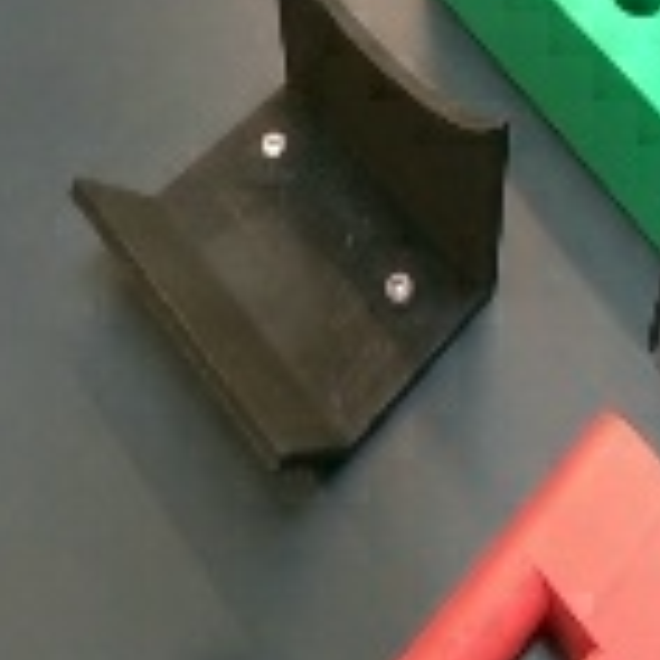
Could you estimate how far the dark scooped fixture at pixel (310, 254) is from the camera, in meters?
Its depth is about 0.344 meters.

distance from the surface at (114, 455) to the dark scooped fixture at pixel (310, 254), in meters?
0.090 meters or so.

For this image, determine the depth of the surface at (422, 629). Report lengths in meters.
0.269 meters from the camera.

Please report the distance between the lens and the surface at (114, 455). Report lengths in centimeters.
32.4 centimeters from the camera.

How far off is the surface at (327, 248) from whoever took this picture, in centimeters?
34.5 centimeters from the camera.

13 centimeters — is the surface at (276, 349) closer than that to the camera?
No.

